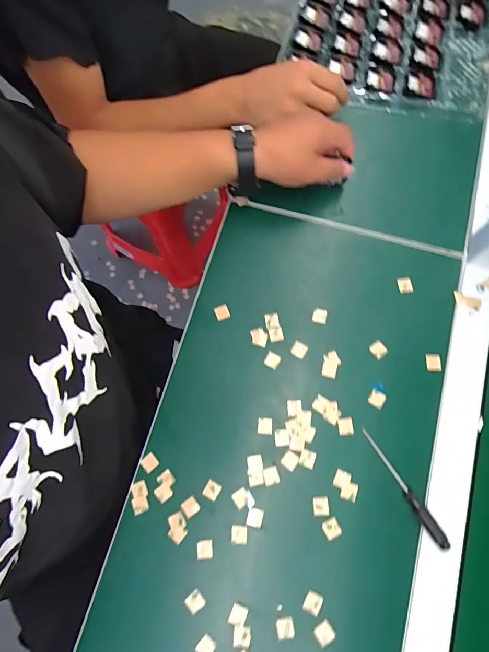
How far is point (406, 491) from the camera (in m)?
0.380
